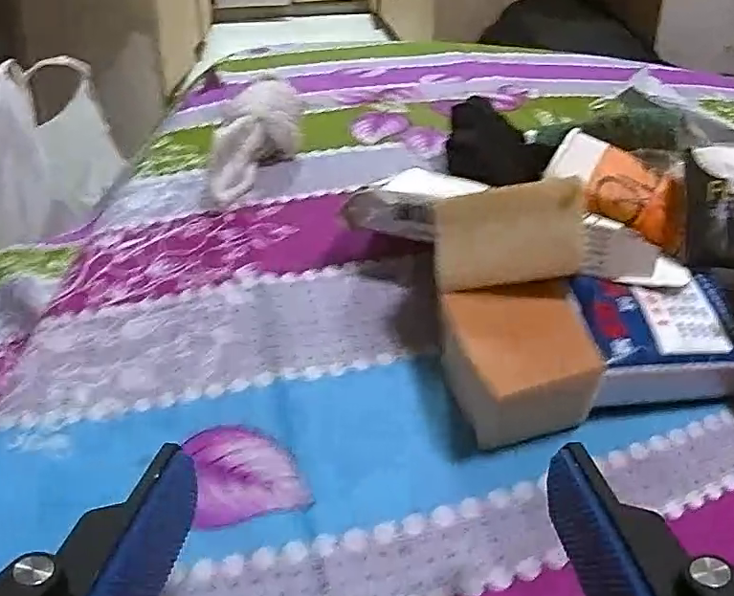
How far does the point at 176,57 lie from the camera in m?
1.884

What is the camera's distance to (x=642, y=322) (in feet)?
0.622

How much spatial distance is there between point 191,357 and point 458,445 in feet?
0.326

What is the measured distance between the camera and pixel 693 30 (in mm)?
1350

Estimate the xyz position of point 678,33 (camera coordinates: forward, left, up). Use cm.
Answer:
(135.6, -87.0, 73.9)

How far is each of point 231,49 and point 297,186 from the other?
7.779 feet

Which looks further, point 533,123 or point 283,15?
point 283,15

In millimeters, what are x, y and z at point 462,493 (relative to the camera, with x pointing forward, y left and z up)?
(167, -29, -58)

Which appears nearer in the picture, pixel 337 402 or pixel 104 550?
pixel 104 550

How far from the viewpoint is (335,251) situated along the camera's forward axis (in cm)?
25.9

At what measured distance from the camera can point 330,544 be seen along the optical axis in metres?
0.153

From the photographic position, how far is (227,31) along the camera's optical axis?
2.629 meters

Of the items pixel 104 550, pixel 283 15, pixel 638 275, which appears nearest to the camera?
pixel 104 550

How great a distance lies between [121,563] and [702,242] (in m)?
0.234

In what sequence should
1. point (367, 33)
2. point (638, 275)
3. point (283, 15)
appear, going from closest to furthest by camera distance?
point (638, 275) < point (367, 33) < point (283, 15)

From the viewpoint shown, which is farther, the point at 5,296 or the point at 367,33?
the point at 367,33

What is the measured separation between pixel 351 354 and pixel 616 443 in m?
0.099

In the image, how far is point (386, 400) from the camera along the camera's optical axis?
195 mm

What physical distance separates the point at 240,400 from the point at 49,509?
74 millimetres

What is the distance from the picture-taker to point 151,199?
290 mm

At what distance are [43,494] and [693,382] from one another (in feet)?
0.723

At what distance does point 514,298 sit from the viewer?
0.192 metres

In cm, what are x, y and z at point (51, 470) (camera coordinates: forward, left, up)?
(16.3, 10.1, -5.5)
